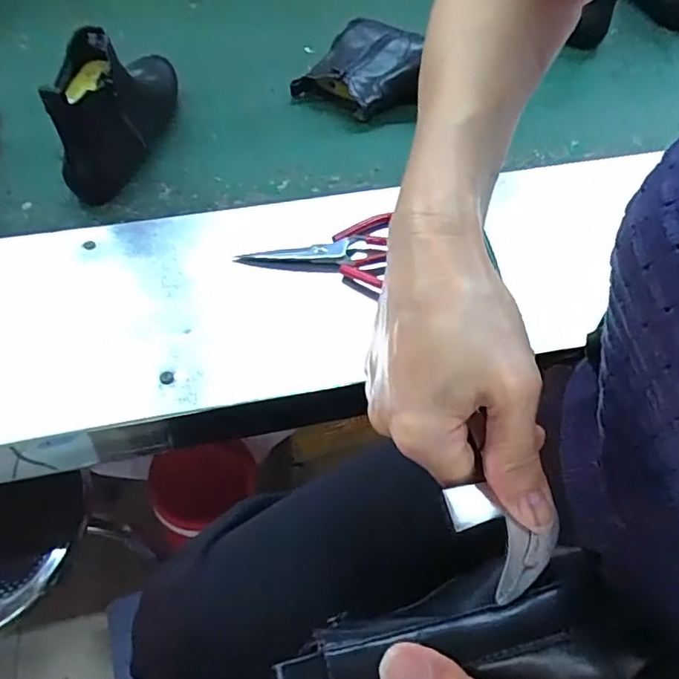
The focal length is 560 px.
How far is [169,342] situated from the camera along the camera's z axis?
1.574 ft

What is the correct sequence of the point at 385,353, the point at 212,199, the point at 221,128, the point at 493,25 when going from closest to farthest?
the point at 385,353 < the point at 493,25 < the point at 212,199 < the point at 221,128

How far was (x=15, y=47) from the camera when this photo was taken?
2.559 feet

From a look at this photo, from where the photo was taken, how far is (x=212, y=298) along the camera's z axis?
19.98 inches

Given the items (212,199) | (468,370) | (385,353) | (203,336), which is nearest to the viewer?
(468,370)

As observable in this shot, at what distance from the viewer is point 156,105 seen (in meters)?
0.654

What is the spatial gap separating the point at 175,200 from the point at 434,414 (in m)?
0.501

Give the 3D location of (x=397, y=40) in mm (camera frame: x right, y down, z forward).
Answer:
(74, -386, 720)

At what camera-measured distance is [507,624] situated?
0.216 metres

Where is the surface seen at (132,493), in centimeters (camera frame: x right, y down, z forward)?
(-26.7, 19.9, 72.1)

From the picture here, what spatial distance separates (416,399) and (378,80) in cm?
59.4

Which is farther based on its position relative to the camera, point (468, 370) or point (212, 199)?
point (212, 199)

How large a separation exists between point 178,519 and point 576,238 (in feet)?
2.033

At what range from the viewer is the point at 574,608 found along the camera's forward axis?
8.59 inches

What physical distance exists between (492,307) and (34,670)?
113.9 centimetres

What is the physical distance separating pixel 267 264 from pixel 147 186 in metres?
0.202

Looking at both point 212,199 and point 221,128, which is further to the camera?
point 221,128

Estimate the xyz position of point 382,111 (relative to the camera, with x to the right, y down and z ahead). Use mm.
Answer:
(55, -293, 719)

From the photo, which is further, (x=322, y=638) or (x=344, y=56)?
(x=344, y=56)

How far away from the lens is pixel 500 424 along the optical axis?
8.53 inches

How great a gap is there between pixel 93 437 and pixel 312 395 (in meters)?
0.173

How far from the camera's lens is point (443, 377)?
0.214 m

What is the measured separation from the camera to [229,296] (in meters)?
0.510
